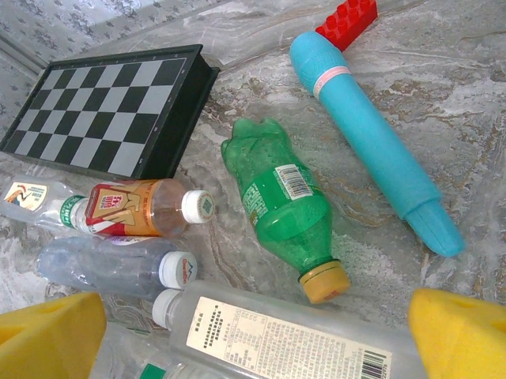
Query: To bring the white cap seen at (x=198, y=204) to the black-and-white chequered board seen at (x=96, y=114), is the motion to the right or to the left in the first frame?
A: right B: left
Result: B
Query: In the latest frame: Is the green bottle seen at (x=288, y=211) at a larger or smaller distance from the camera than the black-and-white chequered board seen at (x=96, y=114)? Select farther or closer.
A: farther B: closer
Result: B
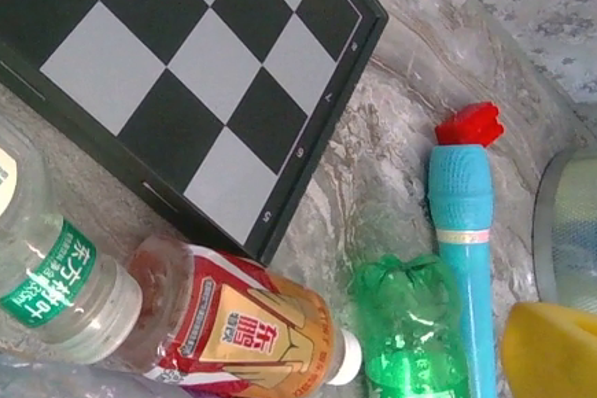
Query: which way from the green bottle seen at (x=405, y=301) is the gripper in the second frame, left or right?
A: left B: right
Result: A
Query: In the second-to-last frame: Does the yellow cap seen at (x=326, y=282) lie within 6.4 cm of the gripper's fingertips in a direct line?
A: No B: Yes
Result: A
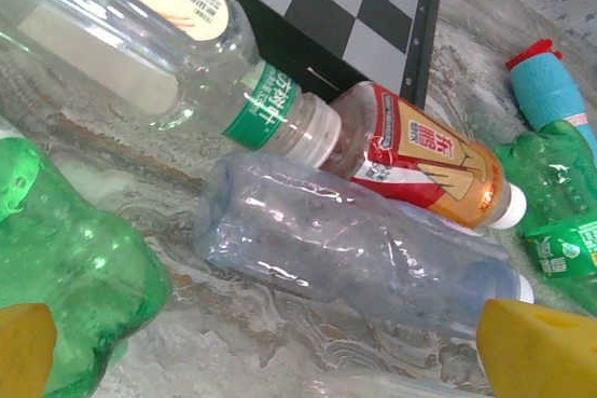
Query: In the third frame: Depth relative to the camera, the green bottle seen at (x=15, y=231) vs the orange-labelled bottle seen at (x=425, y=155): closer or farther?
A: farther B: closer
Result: B
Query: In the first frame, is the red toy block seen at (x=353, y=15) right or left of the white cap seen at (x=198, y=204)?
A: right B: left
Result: A
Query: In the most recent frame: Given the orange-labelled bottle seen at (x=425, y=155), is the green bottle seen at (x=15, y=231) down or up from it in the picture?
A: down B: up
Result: A
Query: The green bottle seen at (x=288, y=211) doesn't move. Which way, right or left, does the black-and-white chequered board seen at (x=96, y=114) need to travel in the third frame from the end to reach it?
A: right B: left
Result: A
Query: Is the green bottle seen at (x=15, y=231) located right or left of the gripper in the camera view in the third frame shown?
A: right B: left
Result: B
